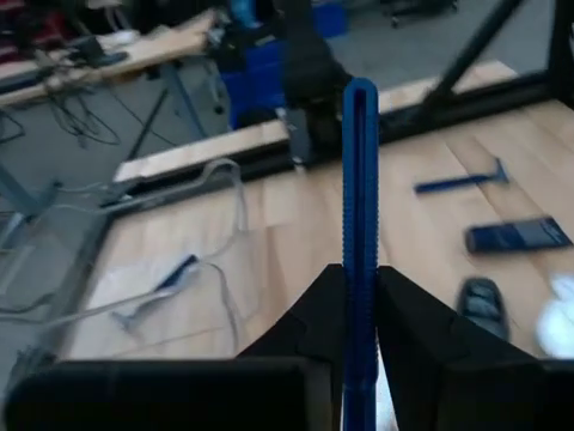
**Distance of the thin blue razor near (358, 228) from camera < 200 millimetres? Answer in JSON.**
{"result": true}

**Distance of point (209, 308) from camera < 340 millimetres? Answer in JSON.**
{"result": false}

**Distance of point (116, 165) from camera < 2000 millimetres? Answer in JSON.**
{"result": false}

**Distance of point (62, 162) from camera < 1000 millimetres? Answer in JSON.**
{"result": false}

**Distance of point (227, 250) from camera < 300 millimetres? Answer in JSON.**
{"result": false}

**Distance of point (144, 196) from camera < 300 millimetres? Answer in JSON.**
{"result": false}

